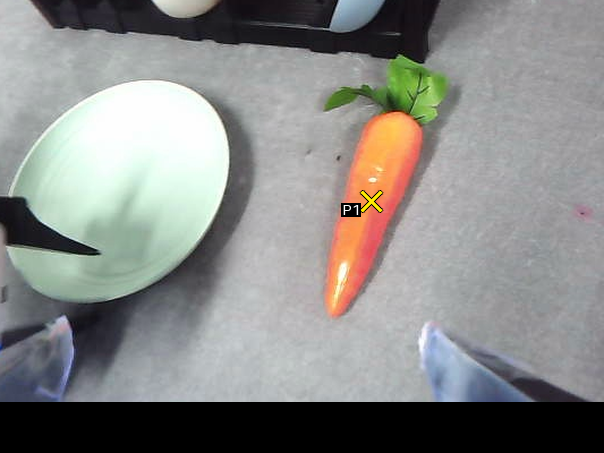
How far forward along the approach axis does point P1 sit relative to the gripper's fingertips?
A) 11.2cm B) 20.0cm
B) 20.0cm
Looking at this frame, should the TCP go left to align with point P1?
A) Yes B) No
B) No
